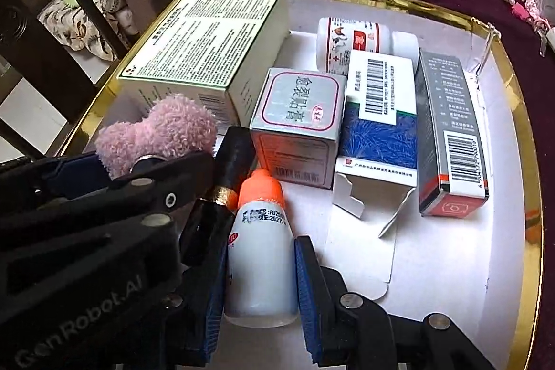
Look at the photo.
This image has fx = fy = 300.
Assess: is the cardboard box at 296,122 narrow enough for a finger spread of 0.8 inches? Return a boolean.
false
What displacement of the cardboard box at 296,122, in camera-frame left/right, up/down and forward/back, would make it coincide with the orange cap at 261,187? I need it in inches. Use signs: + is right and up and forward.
(-0.5, -1.0, 0.8)
